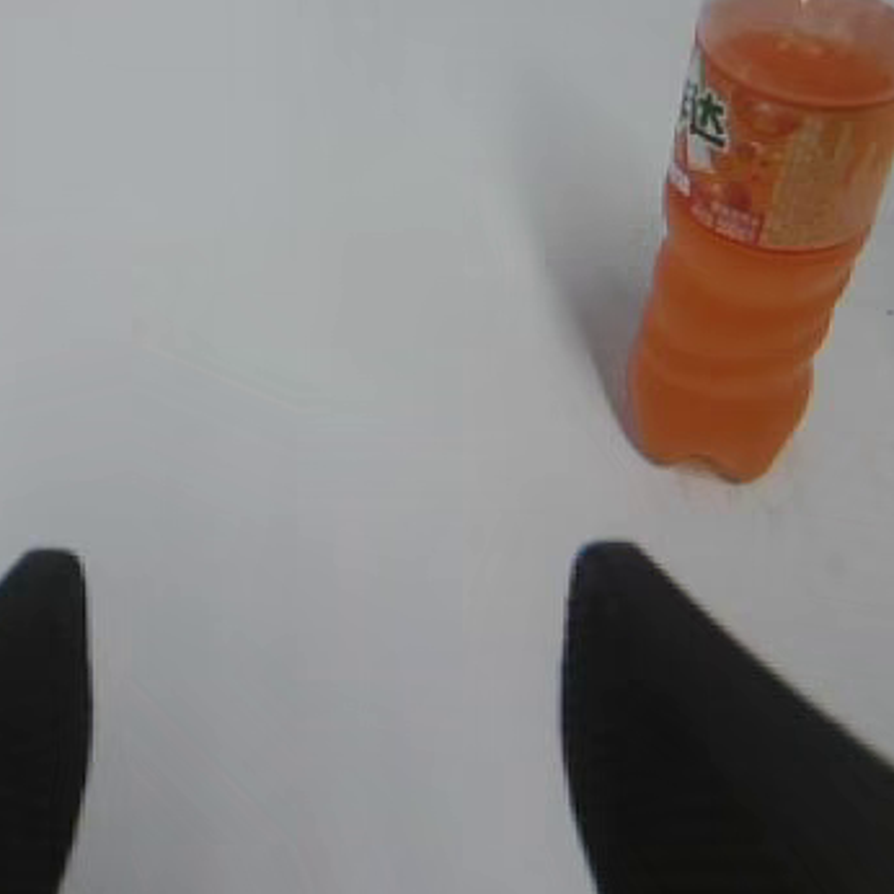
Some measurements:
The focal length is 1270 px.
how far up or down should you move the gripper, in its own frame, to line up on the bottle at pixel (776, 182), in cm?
2.8 down

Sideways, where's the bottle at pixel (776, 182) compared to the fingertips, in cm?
12.6 right

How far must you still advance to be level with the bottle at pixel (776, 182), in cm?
23.4

